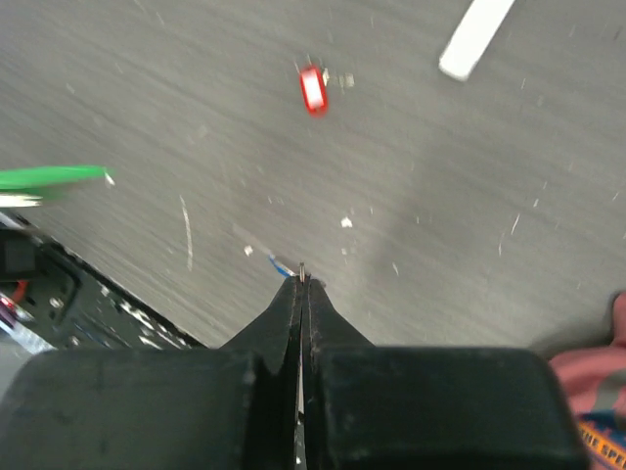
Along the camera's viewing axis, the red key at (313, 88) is 0.380 m out.
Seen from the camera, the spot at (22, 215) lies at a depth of 0.471 m.
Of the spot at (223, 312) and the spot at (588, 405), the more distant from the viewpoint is the spot at (223, 312).
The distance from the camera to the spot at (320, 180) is 0.385 m.
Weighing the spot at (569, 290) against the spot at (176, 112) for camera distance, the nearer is the spot at (569, 290).
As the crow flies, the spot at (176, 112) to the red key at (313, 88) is 0.155 m.
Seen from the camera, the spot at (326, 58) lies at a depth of 0.382 m.
